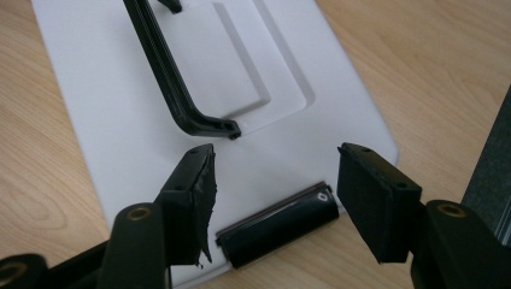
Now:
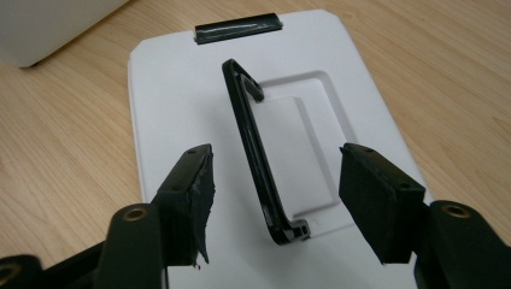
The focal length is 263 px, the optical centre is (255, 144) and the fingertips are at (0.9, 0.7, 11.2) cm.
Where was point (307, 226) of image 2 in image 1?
[236, 126]
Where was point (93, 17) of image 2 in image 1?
out of view
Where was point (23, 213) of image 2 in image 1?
out of view
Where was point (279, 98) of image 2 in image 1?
[197, 5]
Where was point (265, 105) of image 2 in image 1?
[184, 14]
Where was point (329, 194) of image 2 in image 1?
[256, 93]
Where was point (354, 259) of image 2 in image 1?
[286, 150]
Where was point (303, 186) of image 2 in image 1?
[229, 89]
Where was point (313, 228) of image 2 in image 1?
[244, 128]
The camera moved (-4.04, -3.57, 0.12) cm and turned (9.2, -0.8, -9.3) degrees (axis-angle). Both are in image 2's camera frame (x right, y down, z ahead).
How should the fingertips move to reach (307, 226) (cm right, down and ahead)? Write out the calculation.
Same point in image 1: (236, 126)
Lens distortion: small
Without the rotation = (236, 126) rotated by (-9.2, 0.8, 9.3) degrees = (239, 166)
Shift in x = 239 - 307 = -68 px
Pixels from centre = 239 - 255 = -16 px
Depth = (focal length * move right - pixels from centre * move ahead) / shift = (263 * (-4.04) - (-16) * 0.12) / (-68) = (-1062.52 - (-1.92)) / (-68) = -1060.6 / (-68) = 15.6 cm
Right of the camera = (x - centre x) * depth / focal length = (307 - 255) * 15.6 / 263 = 3.1 cm
Down from the camera = (y - centre y) * depth / focal length = (226 - 144) * 15.6 / 263 = 4.9 cm
Offset = (right, down, depth) - fingertips = (3.1, 4.9, 15.6) - (0.9, 0.7, 11.2) = (2.2, 4.2, 4.4) cm
Between the fingers? no
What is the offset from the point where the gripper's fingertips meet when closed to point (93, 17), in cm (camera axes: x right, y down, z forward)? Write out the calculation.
Same point in image 1: out of view, so can't triangulate
Depth by eye ≈ 21.8 cm
Right of the camera ≈ -13.6 cm
Down from the camera ≈ -10.7 cm
Offset = (right, down, depth) - fingertips = (-13.6, -10.7, 21.8) - (0.9, 0.7, 11.2) = (-14.5, -11.4, 10.6) cm
Between the fingers? no
